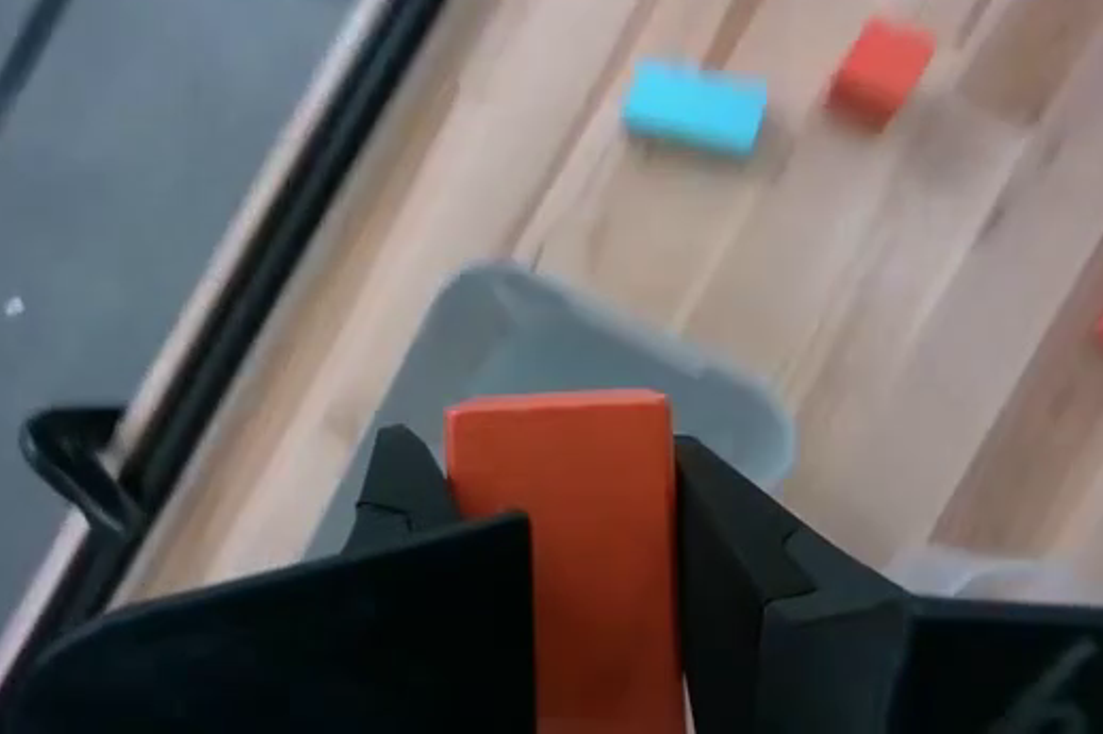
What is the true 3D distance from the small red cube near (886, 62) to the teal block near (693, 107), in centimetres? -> 8.0 centimetres
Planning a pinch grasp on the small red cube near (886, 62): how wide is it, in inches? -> 1.2 inches
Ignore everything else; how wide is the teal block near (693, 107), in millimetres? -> 33 millimetres
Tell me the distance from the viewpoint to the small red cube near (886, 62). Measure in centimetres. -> 28.1 centimetres
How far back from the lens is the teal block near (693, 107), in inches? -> 12.1 inches
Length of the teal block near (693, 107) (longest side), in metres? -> 0.060 metres
